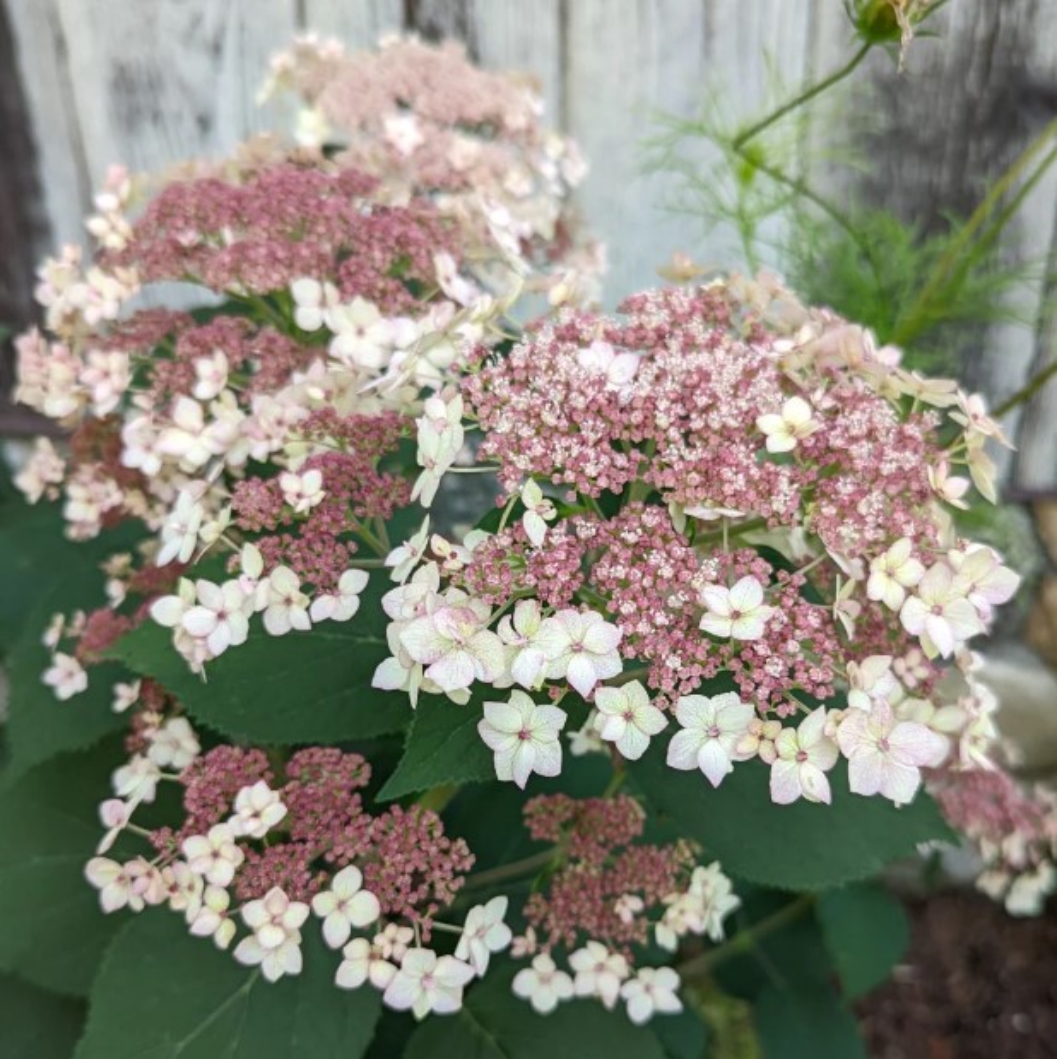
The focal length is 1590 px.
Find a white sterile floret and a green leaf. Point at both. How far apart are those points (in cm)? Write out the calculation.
White sterile floret: at (522, 738), depth ≈ 37.3 cm
Green leaf: at (787, 827), depth ≈ 43.1 cm
Offset in the image plane ≈ 7.8 cm
Depth offset = 43.1 − 37.3 = 5.8 cm
Straight-line distance = √(offset in the image plane² + depth offset²) = √(7.8² + 5.8²) = 9.7 cm
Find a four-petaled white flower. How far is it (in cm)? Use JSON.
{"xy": [455, 645], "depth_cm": 36.8}
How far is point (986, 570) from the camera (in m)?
0.388
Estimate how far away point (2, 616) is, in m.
0.571
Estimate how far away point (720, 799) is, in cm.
43.2
